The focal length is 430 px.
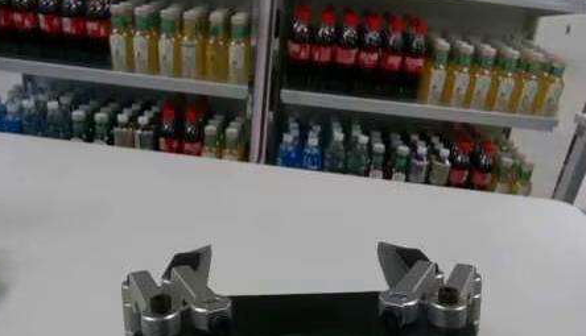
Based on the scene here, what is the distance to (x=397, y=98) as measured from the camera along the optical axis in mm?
1357

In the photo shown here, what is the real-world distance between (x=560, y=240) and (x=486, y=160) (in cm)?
97.0

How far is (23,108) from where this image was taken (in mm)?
1411

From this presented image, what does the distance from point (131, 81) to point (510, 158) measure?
1.233 metres

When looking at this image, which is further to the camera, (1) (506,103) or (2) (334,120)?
(2) (334,120)

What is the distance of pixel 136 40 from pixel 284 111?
0.543 metres

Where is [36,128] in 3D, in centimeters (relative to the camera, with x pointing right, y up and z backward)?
(-83.2, 12.7, -142.5)

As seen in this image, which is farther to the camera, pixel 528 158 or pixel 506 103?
pixel 528 158

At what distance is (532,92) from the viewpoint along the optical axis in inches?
51.88

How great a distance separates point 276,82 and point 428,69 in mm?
467

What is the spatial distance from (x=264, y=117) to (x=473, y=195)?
793 millimetres

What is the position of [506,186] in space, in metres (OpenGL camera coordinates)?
(0.705, -0.061, -1.403)

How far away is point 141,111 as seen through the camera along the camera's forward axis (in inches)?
60.81

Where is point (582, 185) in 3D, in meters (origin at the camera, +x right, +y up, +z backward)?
(1.432, -0.084, -2.077)

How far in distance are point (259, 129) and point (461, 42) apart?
68.1cm

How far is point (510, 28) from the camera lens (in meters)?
1.587

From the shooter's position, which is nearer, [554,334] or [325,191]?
[554,334]

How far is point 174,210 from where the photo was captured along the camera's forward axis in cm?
44.4

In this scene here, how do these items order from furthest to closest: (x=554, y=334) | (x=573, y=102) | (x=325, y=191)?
(x=573, y=102)
(x=325, y=191)
(x=554, y=334)

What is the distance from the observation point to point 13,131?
1.420m

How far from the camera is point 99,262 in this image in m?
0.351

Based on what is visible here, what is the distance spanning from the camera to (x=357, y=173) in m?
1.443

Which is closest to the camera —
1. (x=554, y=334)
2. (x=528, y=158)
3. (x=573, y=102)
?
(x=554, y=334)
